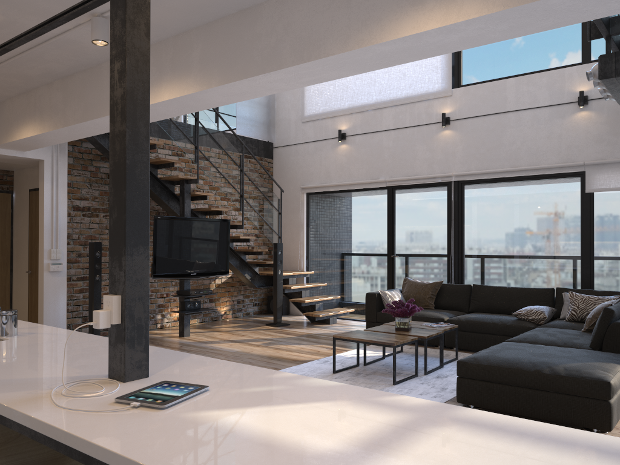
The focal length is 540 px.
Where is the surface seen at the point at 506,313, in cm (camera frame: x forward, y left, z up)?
(629, -230, -86)

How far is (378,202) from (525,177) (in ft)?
7.13

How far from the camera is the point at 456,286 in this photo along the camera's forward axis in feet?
22.2

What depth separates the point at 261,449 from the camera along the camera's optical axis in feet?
4.03

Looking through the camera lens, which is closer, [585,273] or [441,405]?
[441,405]

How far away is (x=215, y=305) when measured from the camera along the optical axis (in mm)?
8291

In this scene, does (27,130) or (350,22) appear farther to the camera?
(27,130)

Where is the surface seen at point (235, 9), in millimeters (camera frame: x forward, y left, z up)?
(3406, 474, 1464)

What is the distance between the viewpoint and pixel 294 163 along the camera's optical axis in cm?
904

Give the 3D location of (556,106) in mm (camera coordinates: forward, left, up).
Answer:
(6488, -2974, 1625)

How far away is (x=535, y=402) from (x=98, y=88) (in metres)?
4.09

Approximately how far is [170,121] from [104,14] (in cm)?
303

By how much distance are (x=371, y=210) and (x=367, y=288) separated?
3.91 ft

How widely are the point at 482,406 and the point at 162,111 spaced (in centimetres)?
325

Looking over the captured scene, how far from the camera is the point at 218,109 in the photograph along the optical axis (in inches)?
334

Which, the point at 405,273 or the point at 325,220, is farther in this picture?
the point at 325,220

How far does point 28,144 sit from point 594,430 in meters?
5.68

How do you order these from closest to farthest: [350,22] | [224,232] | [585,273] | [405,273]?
1. [350,22]
2. [585,273]
3. [224,232]
4. [405,273]

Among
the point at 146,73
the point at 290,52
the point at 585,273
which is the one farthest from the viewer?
the point at 585,273

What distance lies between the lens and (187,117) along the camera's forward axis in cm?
666

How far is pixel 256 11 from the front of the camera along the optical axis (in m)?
3.33

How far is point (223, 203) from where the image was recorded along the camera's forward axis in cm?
841

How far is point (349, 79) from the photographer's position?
8.35m
